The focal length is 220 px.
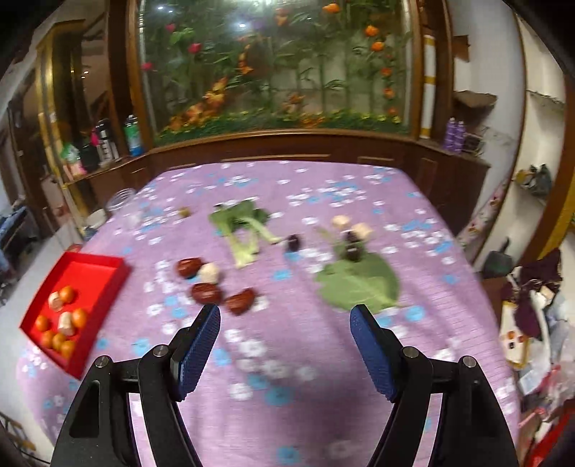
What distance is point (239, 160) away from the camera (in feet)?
4.255

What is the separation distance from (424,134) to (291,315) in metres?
1.573

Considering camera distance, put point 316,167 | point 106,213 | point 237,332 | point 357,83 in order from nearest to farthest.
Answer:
point 237,332 → point 316,167 → point 357,83 → point 106,213

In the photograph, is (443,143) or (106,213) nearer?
(443,143)

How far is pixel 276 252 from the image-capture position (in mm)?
355

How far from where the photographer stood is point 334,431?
155mm

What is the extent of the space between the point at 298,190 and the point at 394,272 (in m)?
0.308

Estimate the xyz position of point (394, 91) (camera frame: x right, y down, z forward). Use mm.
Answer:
(688, -977, 986)

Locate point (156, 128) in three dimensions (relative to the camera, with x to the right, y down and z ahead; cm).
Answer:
(-91.2, -85.1, 120.7)

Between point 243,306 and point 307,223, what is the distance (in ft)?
0.709

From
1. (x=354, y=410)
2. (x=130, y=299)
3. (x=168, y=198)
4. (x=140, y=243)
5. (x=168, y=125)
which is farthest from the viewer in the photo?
(x=168, y=125)

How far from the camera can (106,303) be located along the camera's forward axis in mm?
264

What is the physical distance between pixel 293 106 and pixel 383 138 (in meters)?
0.578

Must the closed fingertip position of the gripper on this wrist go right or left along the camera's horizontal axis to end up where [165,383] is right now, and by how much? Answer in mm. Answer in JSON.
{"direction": "left", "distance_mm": 40}

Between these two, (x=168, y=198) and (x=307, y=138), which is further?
(x=307, y=138)

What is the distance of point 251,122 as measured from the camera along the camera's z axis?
3.951ft

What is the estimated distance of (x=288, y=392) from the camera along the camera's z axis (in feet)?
0.633

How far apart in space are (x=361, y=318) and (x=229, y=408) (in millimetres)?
182

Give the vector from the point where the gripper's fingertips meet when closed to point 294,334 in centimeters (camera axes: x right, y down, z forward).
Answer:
(1.1, 6.7, 11.8)

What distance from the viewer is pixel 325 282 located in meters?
0.303

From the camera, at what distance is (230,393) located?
0.192 meters

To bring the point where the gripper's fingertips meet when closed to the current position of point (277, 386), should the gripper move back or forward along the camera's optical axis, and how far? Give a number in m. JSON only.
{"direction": "forward", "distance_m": 0.069}

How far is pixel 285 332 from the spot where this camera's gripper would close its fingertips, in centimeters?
13.8

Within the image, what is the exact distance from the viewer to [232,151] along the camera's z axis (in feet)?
4.116

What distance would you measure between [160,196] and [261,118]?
0.935 m

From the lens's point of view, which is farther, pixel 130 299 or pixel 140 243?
pixel 140 243

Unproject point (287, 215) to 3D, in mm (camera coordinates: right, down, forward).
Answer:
(7, -65, 441)
